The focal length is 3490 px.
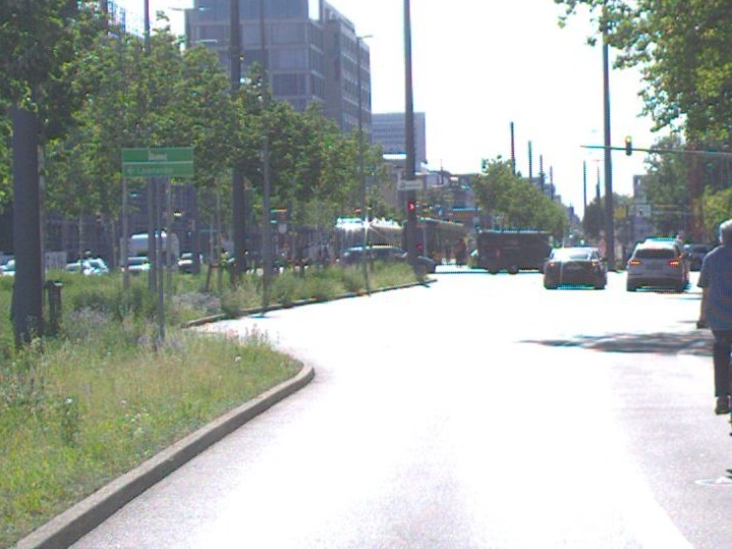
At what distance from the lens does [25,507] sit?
20188mm

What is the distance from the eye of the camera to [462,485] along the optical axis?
24.6 m

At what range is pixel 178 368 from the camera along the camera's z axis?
39.8m

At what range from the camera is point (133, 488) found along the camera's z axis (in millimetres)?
22335

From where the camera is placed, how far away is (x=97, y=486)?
2210cm

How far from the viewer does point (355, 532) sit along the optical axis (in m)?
20.4

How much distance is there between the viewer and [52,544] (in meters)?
18.0

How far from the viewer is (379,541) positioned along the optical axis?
19.6 m
